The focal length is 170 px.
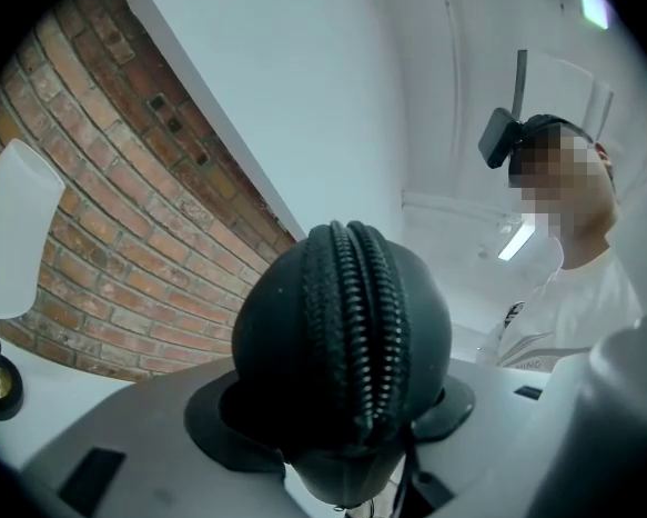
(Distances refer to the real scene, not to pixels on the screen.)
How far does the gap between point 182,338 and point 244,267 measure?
1.045ft

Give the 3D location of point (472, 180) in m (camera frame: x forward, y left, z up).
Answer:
(1.353, -1.590, 0.866)

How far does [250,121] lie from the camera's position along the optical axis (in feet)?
1.014

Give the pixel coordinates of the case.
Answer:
(342, 339)

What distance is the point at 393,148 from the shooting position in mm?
1134

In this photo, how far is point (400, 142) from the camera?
1244mm

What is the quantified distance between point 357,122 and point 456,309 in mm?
2977

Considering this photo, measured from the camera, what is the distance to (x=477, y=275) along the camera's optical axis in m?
1.947

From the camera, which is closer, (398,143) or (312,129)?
(312,129)

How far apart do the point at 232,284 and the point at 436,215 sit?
6.887ft

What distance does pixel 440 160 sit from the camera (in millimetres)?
1428

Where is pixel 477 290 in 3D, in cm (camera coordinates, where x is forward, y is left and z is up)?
(210.0, -250.0, -49.3)

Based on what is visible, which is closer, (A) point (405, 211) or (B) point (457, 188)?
(B) point (457, 188)

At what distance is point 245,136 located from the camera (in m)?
0.315

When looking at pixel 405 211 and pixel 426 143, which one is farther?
pixel 405 211

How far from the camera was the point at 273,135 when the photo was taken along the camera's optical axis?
1.212ft

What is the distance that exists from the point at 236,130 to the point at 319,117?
1.013 feet

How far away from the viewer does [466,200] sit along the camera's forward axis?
1349mm
